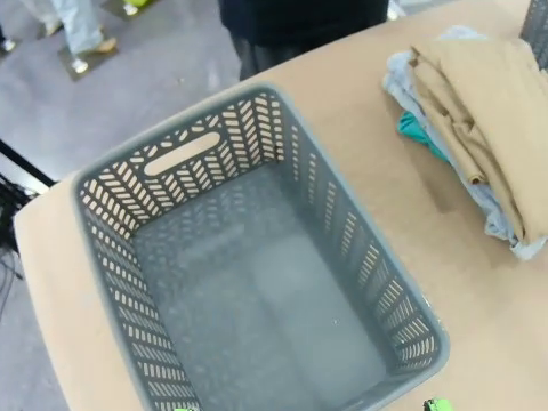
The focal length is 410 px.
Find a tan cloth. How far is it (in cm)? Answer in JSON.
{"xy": [518, 134], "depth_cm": 36.3}
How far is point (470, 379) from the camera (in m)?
0.391
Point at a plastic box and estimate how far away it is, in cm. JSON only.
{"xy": [265, 311], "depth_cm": 42.6}
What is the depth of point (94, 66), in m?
1.744
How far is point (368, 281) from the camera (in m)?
0.388
